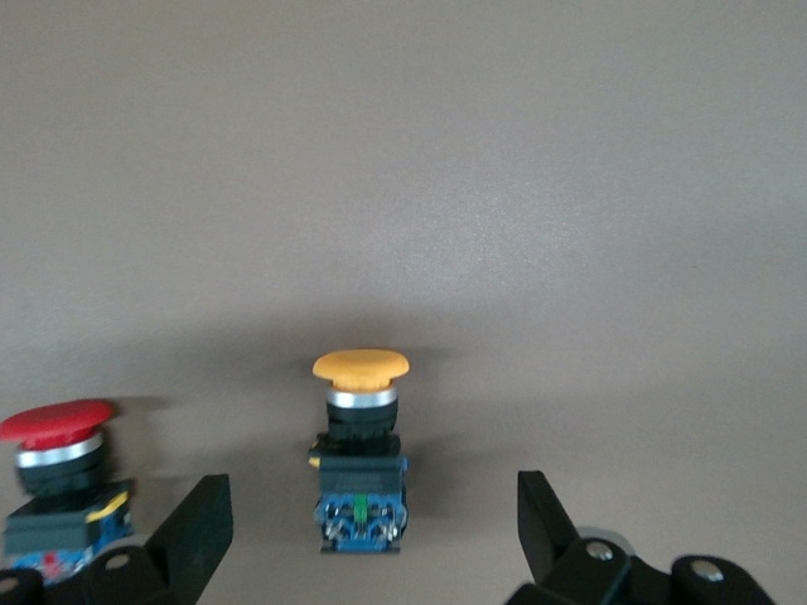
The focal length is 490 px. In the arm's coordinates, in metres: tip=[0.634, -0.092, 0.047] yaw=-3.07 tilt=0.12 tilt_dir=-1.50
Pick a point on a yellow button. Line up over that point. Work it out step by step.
Yellow button: pixel (362, 453)
Where the gripper would land: (378, 453)
Gap right in the image ≈ -0.007 m
Gap up in the image ≈ 0.000 m
Image right, in the arm's axes = (cos(yaw), sin(yaw)) = (cos(-3.07), sin(-3.07)) = (-0.997, -0.072)
Image up, in the arm's axes = (-sin(yaw), cos(yaw)) = (0.072, -0.997)
Move = gap right × image right + gap up × image up = -0.007 × (-0.997, -0.072) + 0.000 × (0.072, -0.997) = (0.007, 0.001) m
Target = tip + move = (0.634, -0.092) + (0.007, 0.001) = (0.641, -0.091) m
Distance to move = √(0.007² + 0.001²) = 0.007 m
Lined up to begin with (within 0.02 m)? 0.007 < 0.02, so yes
